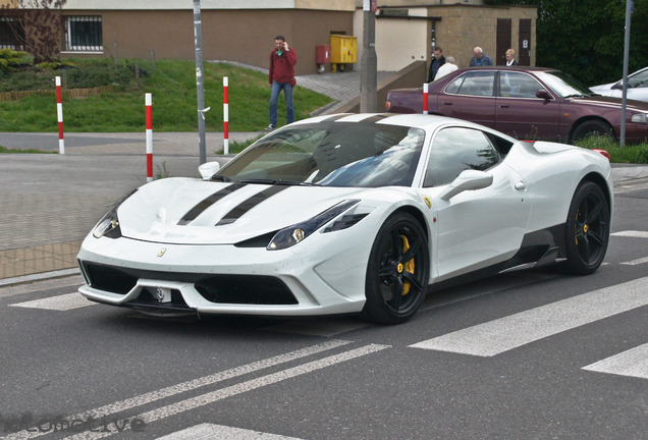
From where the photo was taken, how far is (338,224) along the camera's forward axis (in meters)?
5.80

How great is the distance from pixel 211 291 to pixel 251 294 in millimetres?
218

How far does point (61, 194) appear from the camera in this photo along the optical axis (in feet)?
39.5

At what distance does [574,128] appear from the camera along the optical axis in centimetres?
1698

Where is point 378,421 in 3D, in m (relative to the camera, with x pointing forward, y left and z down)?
(4.38, -0.23, 0.84)

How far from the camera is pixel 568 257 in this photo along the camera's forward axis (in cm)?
782

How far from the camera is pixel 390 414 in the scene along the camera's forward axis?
4.48 m

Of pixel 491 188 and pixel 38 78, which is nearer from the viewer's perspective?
pixel 491 188

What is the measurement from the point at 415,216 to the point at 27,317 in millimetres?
2509

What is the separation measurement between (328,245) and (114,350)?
1.29 metres

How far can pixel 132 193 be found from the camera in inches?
266

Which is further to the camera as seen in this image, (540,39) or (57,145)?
(540,39)

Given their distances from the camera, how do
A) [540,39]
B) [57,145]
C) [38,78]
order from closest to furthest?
[57,145] → [38,78] → [540,39]

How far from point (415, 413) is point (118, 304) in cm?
221

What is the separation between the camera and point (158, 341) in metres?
5.82

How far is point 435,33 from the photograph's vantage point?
32.5 meters

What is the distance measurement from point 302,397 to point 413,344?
3.85 feet

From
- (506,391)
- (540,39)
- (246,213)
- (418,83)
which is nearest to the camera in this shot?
(506,391)

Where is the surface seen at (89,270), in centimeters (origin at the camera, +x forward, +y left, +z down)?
(617, 139, 30)

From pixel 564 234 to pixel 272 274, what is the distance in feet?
9.92

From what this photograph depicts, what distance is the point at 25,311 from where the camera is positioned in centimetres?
675

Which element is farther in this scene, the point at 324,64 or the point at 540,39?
the point at 540,39

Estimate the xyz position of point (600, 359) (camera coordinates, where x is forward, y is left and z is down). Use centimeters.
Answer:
(543, -144, 72)
